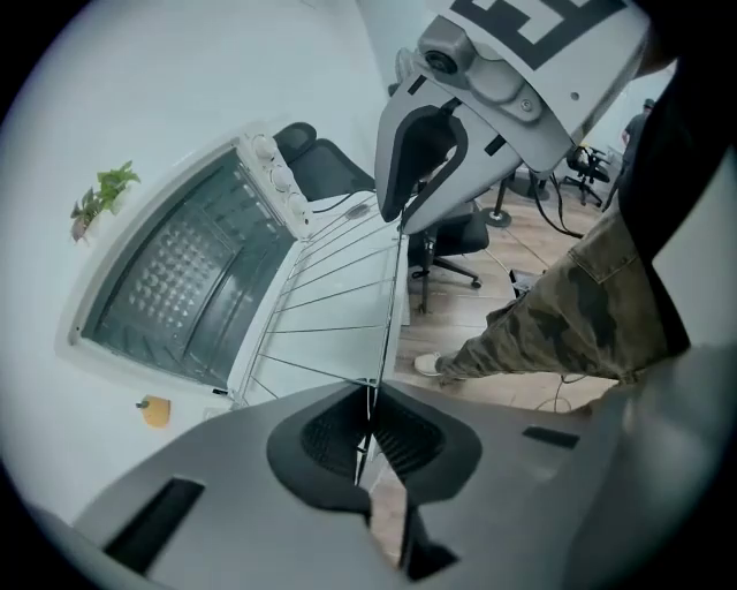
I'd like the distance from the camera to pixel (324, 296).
28.5 cm
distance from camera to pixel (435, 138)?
10.5 cm
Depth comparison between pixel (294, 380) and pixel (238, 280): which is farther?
pixel (238, 280)
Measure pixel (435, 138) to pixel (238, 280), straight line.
45.3 cm
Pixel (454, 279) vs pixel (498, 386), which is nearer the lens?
pixel (498, 386)
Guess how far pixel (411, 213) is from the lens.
12.1 cm
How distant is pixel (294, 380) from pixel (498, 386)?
99.5 cm
